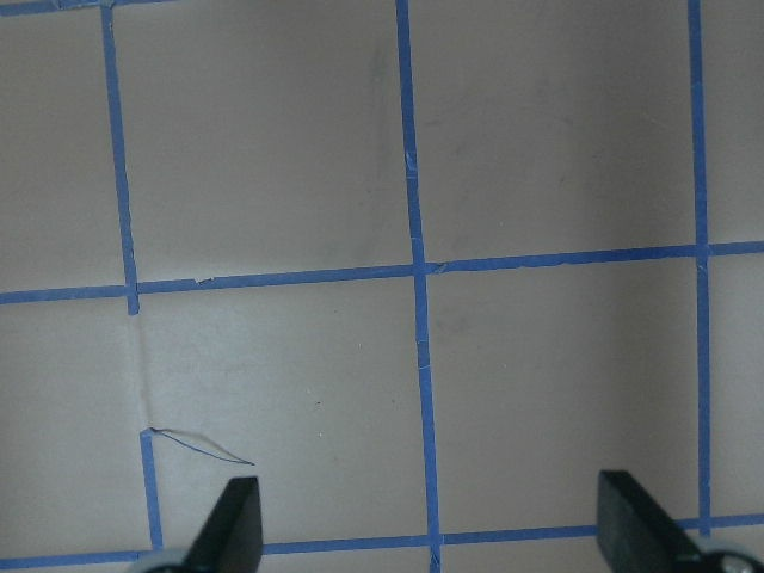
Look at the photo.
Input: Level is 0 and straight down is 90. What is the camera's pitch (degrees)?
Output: 85 degrees.
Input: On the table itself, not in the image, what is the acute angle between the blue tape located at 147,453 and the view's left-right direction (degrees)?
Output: 86 degrees.
